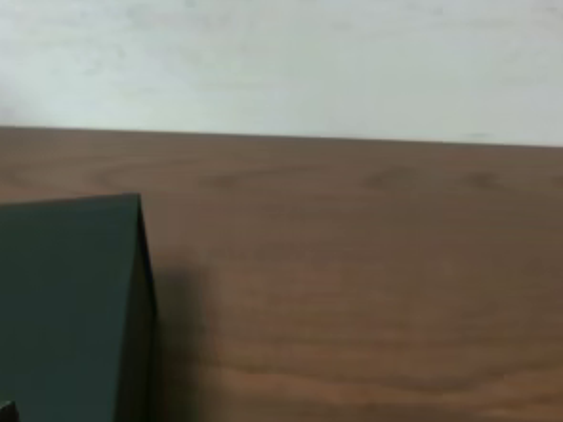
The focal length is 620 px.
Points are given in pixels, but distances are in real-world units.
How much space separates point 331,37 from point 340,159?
0.11 meters

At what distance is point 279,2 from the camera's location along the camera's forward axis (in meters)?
0.56

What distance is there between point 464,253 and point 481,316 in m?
0.07

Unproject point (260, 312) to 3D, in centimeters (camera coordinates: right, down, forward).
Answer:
(-1.2, 6.3, 38.3)

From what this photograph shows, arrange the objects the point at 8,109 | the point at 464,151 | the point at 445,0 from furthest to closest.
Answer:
1. the point at 8,109
2. the point at 464,151
3. the point at 445,0

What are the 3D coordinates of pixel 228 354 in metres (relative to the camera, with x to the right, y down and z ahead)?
(-0.030, 0.081, 0.352)

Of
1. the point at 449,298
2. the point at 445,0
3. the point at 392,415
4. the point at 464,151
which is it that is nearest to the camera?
the point at 392,415

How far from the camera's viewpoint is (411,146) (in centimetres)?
59.5

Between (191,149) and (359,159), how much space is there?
159 millimetres

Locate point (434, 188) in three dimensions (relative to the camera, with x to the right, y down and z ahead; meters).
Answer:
(0.130, -0.019, 0.520)

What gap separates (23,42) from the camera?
2.012ft

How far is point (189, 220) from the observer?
48.0cm

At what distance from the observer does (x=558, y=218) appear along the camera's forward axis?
1.550 ft

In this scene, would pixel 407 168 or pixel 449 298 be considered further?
pixel 407 168

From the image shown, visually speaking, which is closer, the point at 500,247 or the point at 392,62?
the point at 500,247

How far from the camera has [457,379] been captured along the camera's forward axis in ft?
1.08

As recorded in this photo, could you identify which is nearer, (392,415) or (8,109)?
(392,415)

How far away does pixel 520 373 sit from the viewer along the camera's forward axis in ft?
1.08

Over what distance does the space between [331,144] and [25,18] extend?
0.31m

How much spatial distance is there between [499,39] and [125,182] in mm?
352

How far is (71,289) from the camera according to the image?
27.3 cm

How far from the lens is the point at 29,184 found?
539mm

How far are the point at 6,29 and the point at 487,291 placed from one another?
19.85 inches
